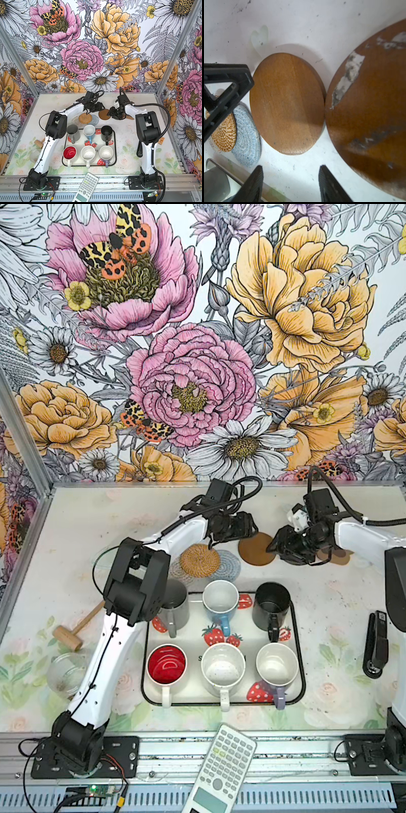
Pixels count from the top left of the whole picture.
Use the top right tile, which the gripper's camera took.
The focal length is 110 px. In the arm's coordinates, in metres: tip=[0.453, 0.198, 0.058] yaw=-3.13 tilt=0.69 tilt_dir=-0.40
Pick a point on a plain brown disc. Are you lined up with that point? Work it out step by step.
Plain brown disc: at (288, 105)
Spot straight below the gripper: (307, 152)
Error right in the image ≈ -0.024 m
Error up in the image ≈ 0.045 m
Image right, in the arm's axes = (cos(yaw), sin(yaw)) = (cos(-3.13), sin(-3.13)) = (-1.000, -0.012)
Image up, in the arm's axes = (-sin(yaw), cos(yaw)) = (0.012, -1.000)
Move = error right × image right + error up × image up = -0.024 × (-1.000, -0.012) + 0.045 × (0.012, -1.000) = (0.025, -0.045) m
Target = tip + move = (0.453, 0.198) + (0.025, -0.045) = (0.478, 0.153) m
Length of the move = √(0.025² + (-0.045)²) = 0.051 m
Lined up (within 0.02 m)? 0.051 ≥ 0.02, so no
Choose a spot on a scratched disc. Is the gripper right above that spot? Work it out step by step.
Scratched disc: at (394, 105)
Spot straight below the gripper: (307, 152)
Error right in the image ≈ 0.062 m
Error up in the image ≈ 0.055 m
Image right, in the arm's axes = (cos(yaw), sin(yaw)) = (cos(-3.13), sin(-3.13)) = (-1.000, -0.012)
Image up, in the arm's axes = (-sin(yaw), cos(yaw)) = (0.012, -1.000)
Move = error right × image right + error up × image up = 0.062 × (-1.000, -0.012) + 0.055 × (0.012, -1.000) = (-0.061, -0.056) m
Target = tip + move = (0.453, 0.198) + (-0.061, -0.056) = (0.392, 0.142) m
Length of the move = √((-0.061)² + (-0.056)²) = 0.083 m
Lined up (within 0.02 m)? 0.083 ≥ 0.02, so no
